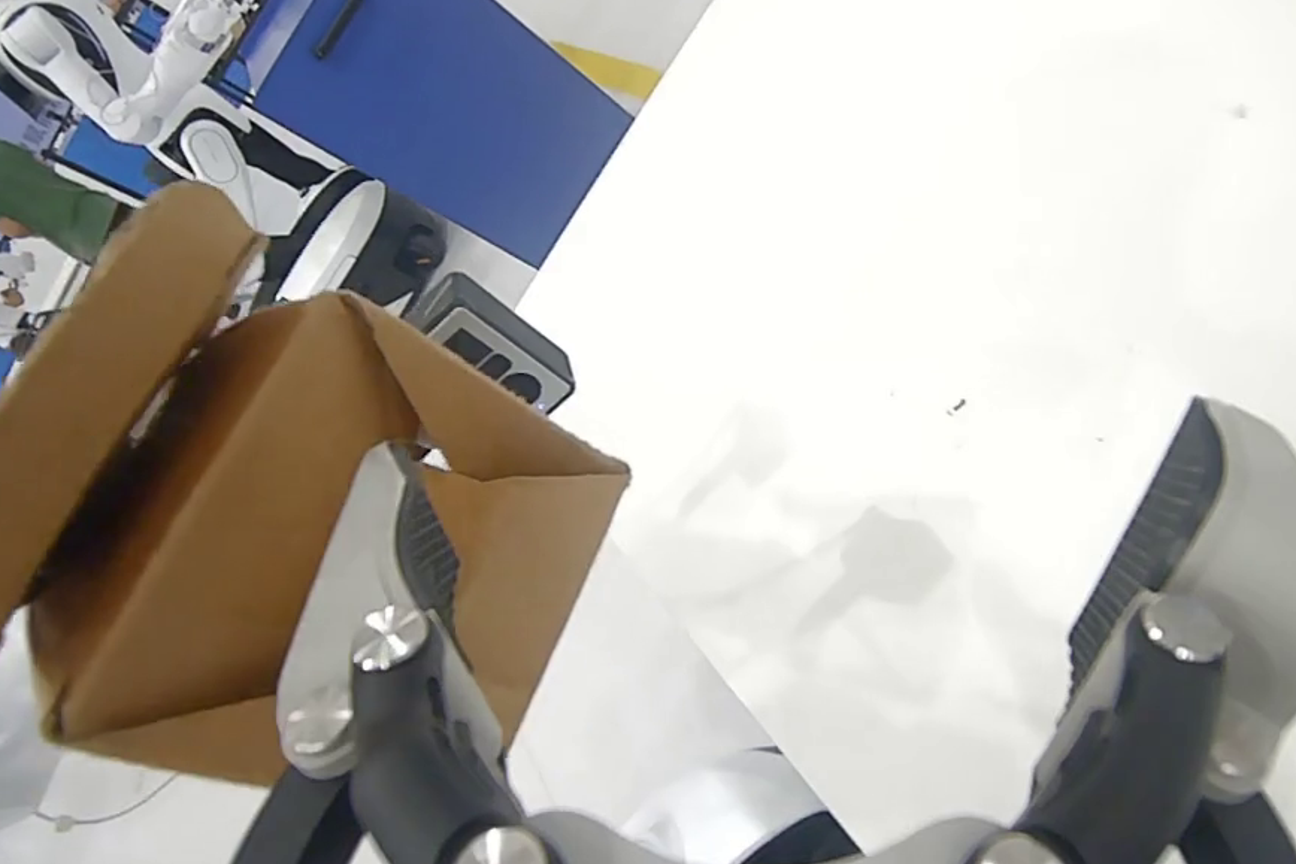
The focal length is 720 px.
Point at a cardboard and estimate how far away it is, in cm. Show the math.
Position in the image: (163, 564)
Endpoints: (125, 757), (411, 330)
Apparent span = sqrt((411 - 125)**2 + (757 - 330)**2) = 514 px
Physical span ~ 7.9 cm
Distance from the camera = focal length * physical span / apparent span = 720 * 7.9 / 514 = 11.1 cm
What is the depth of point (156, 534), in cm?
10.5
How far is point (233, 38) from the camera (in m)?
1.770
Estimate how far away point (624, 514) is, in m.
0.517
